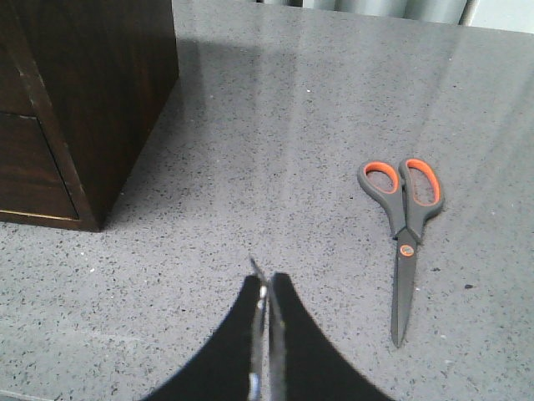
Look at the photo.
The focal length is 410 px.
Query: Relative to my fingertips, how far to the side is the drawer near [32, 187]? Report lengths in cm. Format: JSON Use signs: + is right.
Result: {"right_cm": -17.4}
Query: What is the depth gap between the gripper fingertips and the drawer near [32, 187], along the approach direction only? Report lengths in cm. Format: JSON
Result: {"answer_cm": 19.1}
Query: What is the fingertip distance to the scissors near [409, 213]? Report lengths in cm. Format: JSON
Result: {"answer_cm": 27.5}
